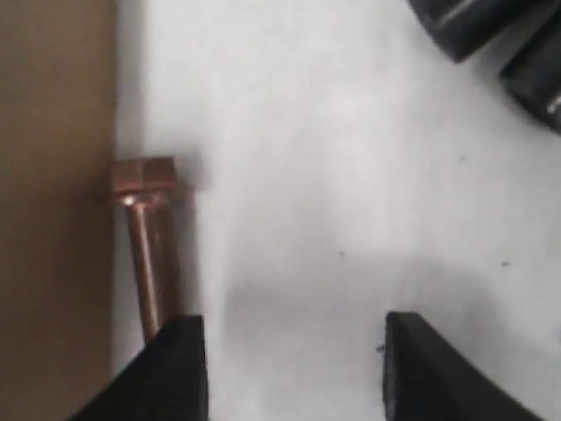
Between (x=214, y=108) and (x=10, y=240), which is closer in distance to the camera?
(x=10, y=240)

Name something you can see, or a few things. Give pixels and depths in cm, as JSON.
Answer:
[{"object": "copper-coloured hex-head bolt", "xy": [150, 251], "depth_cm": 13.3}]

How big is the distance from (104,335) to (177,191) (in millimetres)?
41

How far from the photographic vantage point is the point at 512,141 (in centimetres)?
11.9

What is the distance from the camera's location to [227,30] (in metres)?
0.137

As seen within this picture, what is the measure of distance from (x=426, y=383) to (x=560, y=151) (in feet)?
0.181

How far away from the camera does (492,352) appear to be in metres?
0.122

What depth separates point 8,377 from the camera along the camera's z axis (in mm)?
117

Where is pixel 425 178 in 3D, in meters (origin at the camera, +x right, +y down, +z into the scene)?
(0.030, -0.007, 0.124)

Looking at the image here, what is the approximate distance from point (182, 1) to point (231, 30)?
0.047ft

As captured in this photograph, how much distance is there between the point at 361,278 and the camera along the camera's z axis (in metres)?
0.129

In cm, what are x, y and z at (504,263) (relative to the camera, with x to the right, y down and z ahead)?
(4.4, 1.0, 12.0)

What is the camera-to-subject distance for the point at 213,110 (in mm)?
139

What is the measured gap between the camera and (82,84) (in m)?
0.134

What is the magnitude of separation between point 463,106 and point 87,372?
0.101 meters

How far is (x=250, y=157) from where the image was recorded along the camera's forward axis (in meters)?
0.136

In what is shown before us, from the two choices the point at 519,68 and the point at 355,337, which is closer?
the point at 519,68
